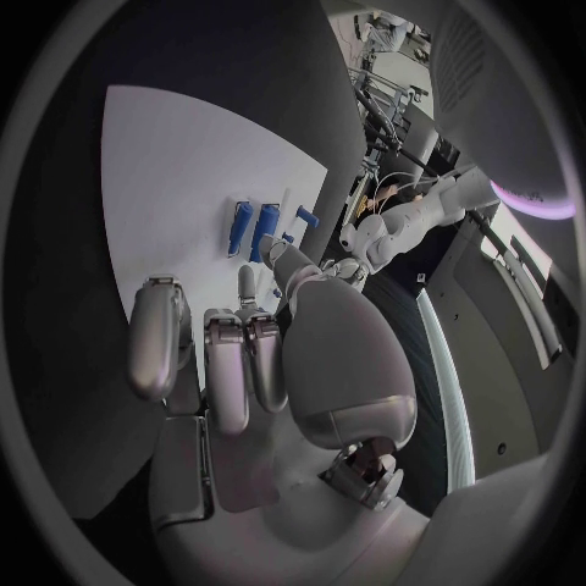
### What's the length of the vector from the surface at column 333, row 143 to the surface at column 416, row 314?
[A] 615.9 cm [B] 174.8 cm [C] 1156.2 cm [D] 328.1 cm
D

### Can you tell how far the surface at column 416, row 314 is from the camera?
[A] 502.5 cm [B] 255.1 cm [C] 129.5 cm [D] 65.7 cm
B

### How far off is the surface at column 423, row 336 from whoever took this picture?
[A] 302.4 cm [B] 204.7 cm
B

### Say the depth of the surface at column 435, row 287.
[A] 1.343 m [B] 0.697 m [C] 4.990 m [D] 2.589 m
D

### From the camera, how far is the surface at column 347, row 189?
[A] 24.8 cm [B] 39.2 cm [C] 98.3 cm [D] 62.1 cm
D

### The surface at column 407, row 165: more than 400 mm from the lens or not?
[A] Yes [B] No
A

